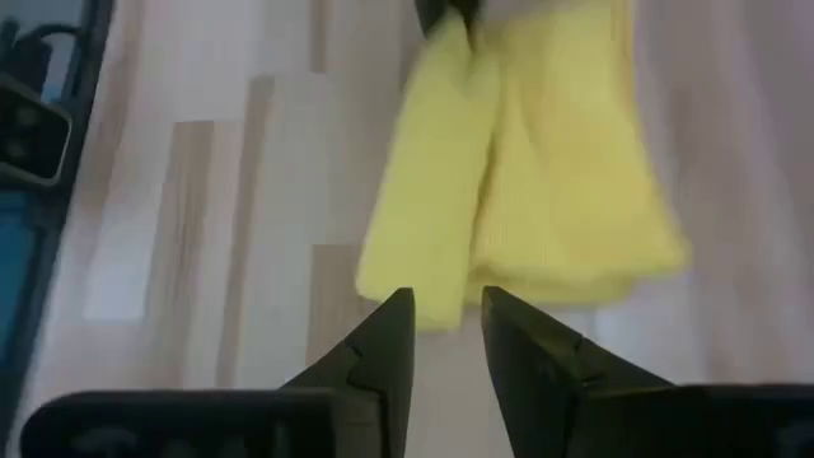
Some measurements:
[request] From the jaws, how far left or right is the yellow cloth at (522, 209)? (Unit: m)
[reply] 0.042 metres to the right.
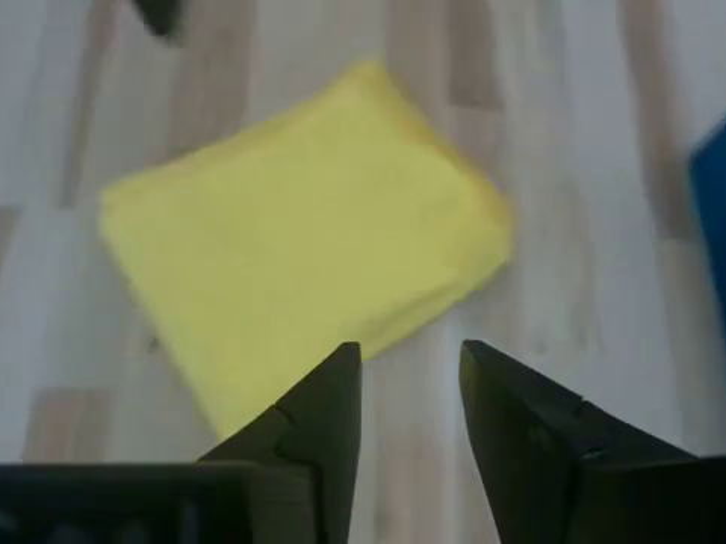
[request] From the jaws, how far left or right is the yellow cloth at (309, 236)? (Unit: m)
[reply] 0.039 metres to the left.
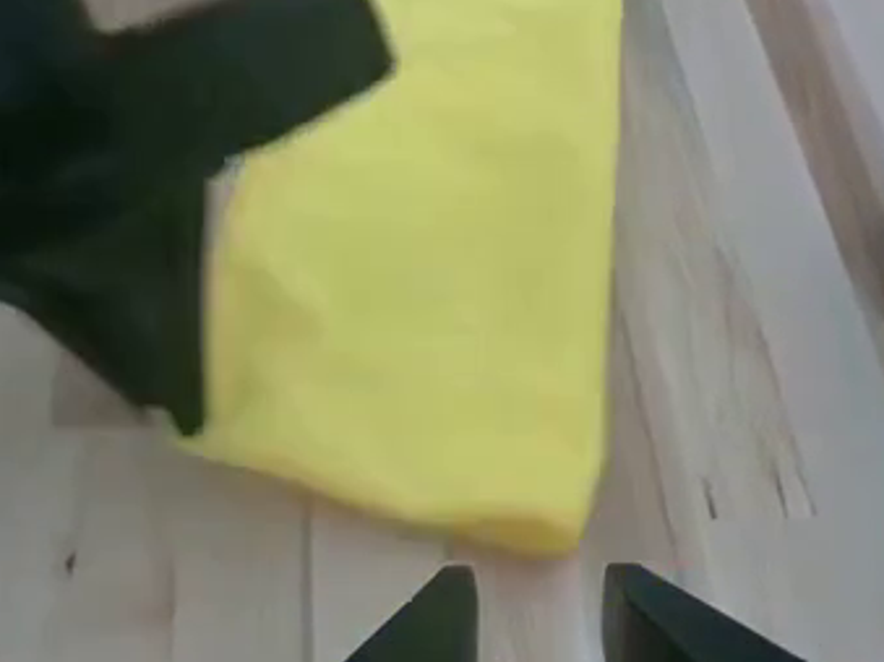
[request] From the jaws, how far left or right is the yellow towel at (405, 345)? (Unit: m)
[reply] 0.031 metres to the left.
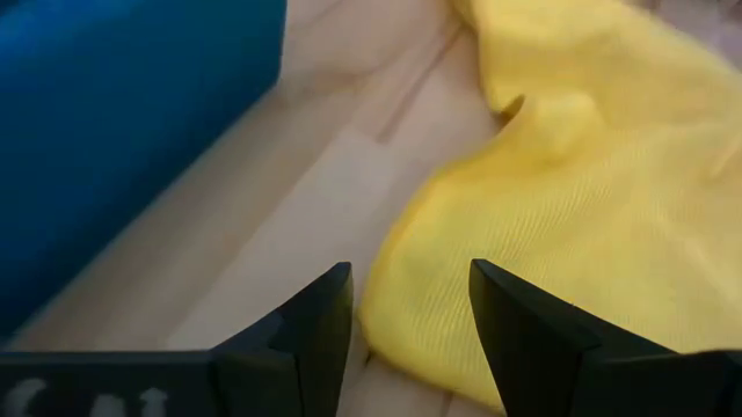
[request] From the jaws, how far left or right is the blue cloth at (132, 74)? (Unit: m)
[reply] 0.075 metres to the left.
